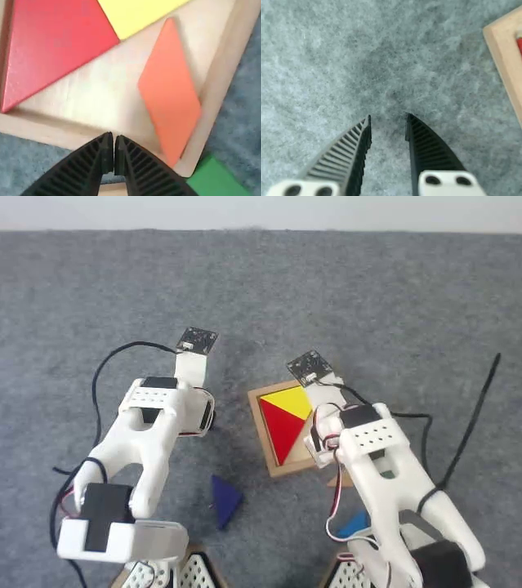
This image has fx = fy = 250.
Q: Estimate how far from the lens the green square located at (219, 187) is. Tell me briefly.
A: The distance between the lens and the green square located at (219, 187) is 139 mm.
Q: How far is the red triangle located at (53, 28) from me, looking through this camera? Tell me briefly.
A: The range from the camera to the red triangle located at (53, 28) is 118 mm.
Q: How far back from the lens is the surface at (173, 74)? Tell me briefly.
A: The depth of the surface at (173, 74) is 125 mm.
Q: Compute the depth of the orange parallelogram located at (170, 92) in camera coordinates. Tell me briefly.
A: From the lens, the orange parallelogram located at (170, 92) is about 127 mm away.
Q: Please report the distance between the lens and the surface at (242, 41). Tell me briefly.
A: The camera is separated from the surface at (242, 41) by 122 mm.
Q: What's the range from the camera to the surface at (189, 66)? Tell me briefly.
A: From the lens, the surface at (189, 66) is about 129 mm away.
